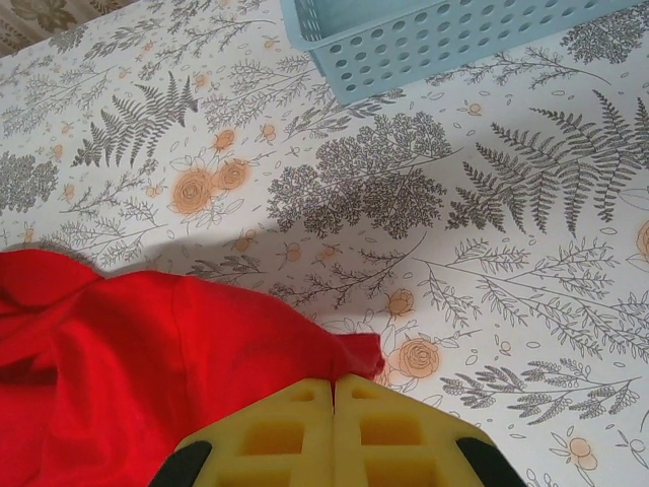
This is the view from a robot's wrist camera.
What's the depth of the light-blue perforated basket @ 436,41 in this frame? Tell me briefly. The depth of the light-blue perforated basket @ 436,41 is 11.2 in.
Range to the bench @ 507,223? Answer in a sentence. Seen from the camera, the bench @ 507,223 lies at a depth of 10.9 in.
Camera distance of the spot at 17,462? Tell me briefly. The depth of the spot at 17,462 is 11.2 in.
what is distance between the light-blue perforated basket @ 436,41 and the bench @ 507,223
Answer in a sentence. The actual distance between the light-blue perforated basket @ 436,41 and the bench @ 507,223 is close to 5.5 in.
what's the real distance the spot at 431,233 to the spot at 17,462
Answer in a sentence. The spot at 431,233 and the spot at 17,462 are 13.5 in apart.
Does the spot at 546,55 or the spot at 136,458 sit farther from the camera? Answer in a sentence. Comparing how far the spot at 546,55 and the spot at 136,458 are from the camera, the farther is the spot at 546,55.
